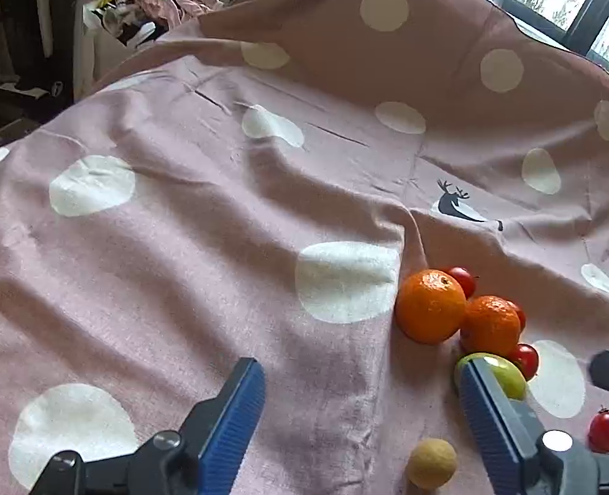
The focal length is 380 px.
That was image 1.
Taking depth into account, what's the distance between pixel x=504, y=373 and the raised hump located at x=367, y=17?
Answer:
Around 475 millimeters, point to point.
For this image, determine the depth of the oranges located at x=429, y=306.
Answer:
Roughly 209 millimeters.
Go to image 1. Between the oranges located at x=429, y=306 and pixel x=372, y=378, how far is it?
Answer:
Roughly 64 millimeters in a straight line.
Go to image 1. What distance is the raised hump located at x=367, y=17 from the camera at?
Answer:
I'd say 454 millimeters.
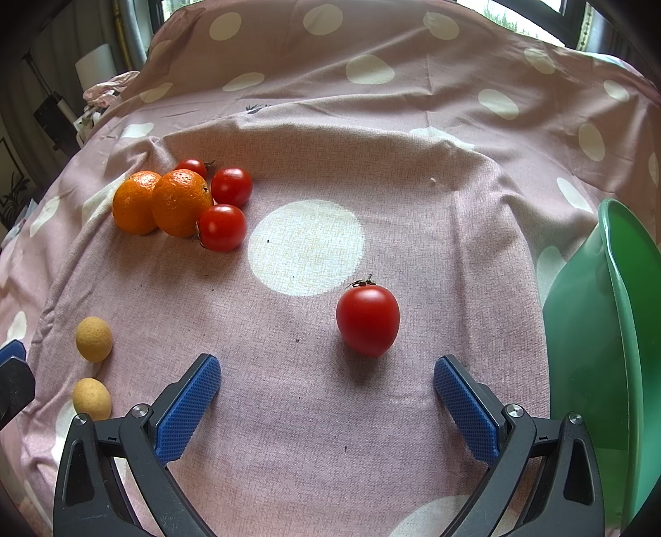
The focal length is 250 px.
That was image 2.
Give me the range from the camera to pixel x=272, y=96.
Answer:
248 millimeters, roughly.
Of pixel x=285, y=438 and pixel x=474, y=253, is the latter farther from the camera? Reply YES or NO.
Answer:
YES
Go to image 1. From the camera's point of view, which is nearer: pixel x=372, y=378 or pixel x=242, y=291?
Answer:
It looks like pixel x=372, y=378 is nearer.
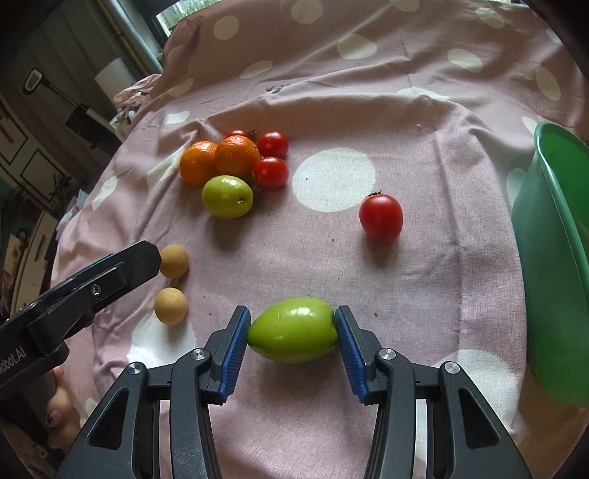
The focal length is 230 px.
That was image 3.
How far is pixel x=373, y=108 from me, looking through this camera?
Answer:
167 millimeters, roughly.
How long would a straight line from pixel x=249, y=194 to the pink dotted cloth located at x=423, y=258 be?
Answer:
My estimate is 126 millimeters.
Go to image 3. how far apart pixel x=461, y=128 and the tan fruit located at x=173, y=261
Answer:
Close to 248 millimeters.
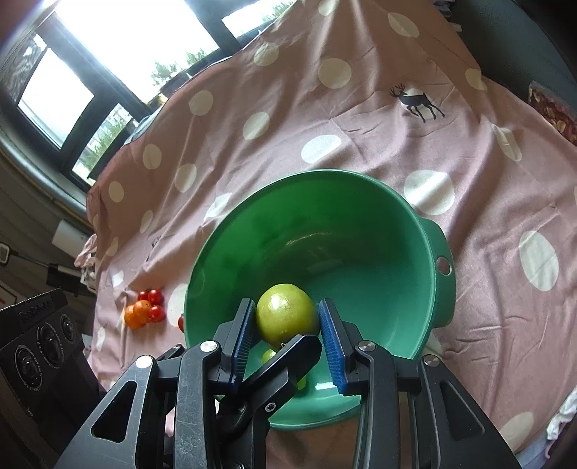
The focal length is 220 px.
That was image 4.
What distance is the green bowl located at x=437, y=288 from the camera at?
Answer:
98 millimeters, roughly.
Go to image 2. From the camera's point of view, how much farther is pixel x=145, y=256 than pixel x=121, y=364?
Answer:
Pixel x=145, y=256 is 35 millimeters farther back.
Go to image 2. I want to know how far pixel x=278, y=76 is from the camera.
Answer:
278 millimeters, roughly.
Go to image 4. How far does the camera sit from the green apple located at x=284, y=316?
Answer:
It's roughly 106 millimeters from the lens.
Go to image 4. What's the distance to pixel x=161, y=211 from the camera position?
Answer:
Looks like 467 millimeters.
